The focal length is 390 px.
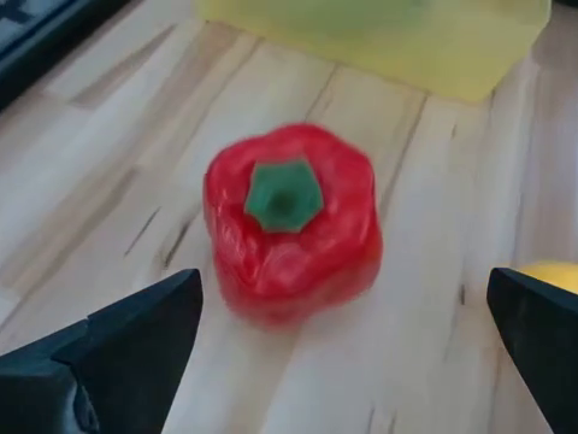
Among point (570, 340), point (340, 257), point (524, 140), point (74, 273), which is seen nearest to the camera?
point (570, 340)

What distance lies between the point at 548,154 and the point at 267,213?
0.734 ft

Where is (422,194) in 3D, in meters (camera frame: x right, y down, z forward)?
(0.082, -0.014, 0.237)

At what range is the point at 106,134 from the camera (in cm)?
25.1

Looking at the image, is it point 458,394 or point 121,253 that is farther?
point 121,253

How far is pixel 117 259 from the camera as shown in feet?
0.685

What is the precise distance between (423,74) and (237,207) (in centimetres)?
20.1

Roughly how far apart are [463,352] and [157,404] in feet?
0.519

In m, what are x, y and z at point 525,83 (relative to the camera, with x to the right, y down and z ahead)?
(0.185, -0.104, 0.294)

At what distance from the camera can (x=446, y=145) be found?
0.848 feet

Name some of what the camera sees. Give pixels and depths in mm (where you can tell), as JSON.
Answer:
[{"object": "lemon", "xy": [577, 289]}, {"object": "red pepper", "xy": [292, 217], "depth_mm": 140}]

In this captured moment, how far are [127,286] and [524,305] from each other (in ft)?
0.587

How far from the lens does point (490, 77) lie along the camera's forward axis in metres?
0.258

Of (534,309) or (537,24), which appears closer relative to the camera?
(534,309)

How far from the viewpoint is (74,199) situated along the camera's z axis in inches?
8.91

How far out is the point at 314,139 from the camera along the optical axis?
0.506ft

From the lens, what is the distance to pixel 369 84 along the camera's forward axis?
0.935ft

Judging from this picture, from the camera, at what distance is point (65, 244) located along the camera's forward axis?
0.212 meters
